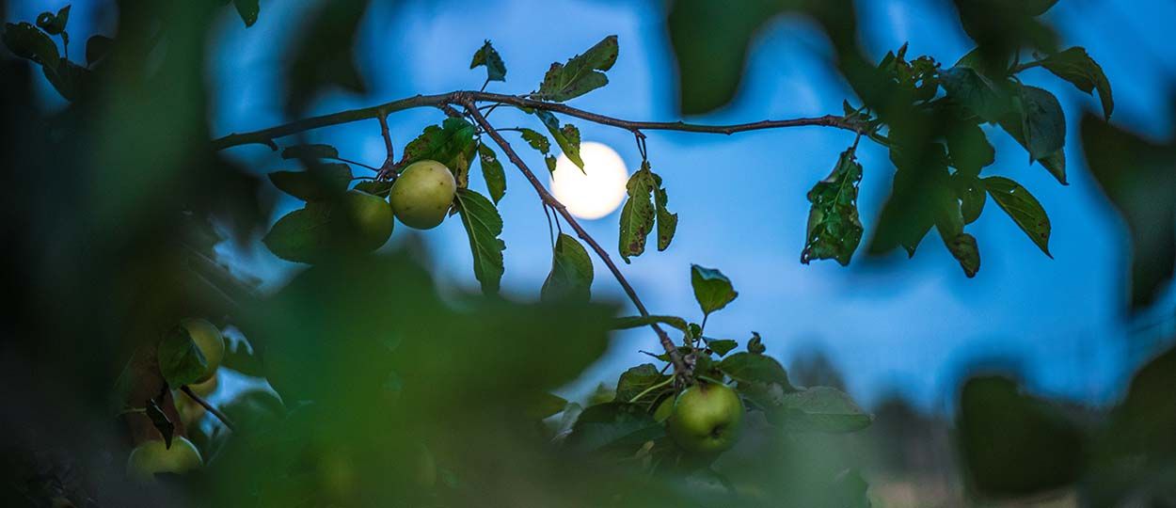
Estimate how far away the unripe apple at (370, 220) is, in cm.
225.1
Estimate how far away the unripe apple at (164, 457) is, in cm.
223.2
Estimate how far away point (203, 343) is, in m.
2.238
